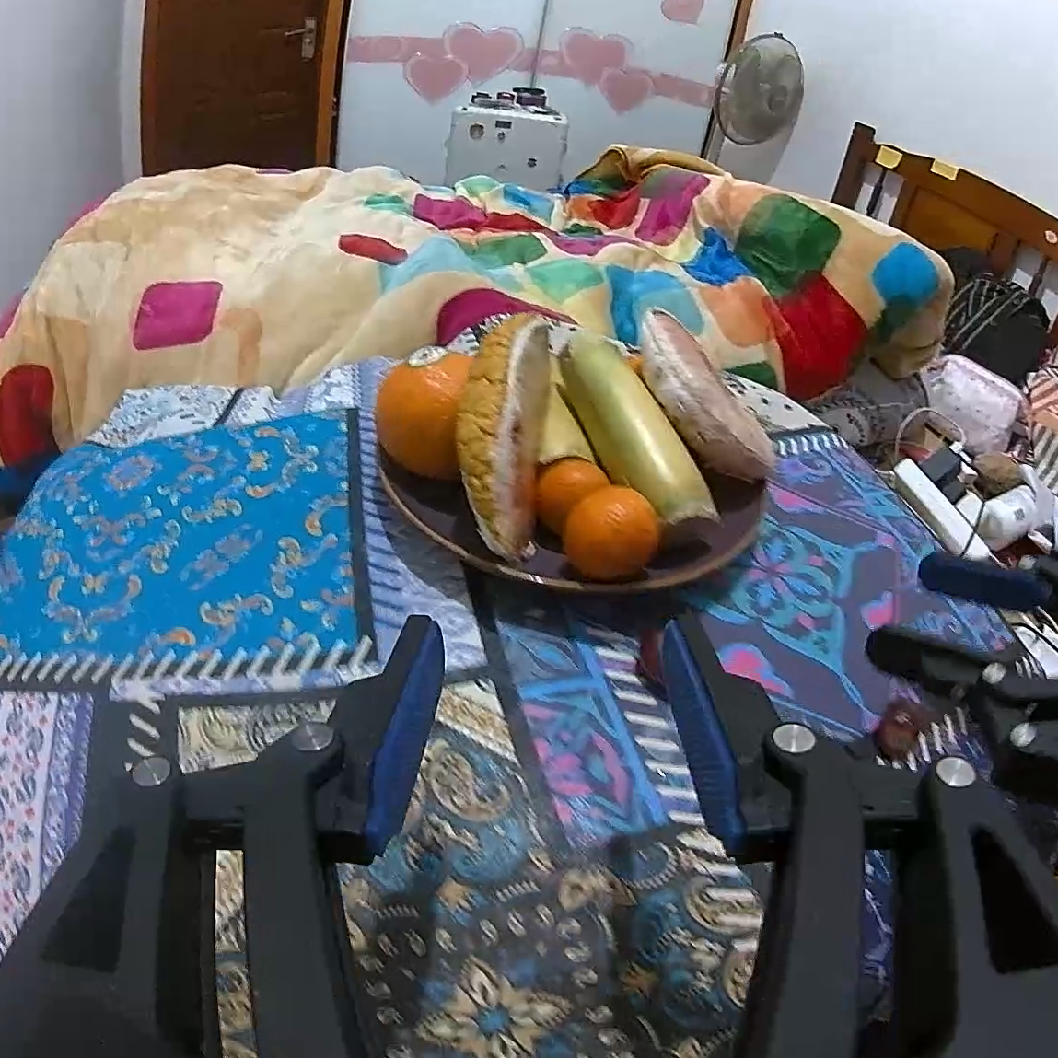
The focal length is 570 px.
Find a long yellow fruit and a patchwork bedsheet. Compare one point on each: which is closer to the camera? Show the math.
Long yellow fruit: at (637, 447), depth ≈ 23.8 cm
Patchwork bedsheet: at (203, 575), depth ≈ 20.7 cm
Depths: 20.7 < 23.8
Closer to the camera: patchwork bedsheet
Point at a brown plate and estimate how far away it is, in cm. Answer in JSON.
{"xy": [438, 509], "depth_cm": 24.3}
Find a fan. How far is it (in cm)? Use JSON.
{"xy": [761, 85], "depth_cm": 137.3}
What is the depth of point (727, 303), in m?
0.628
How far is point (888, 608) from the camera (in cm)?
24.5
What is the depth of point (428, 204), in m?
0.867
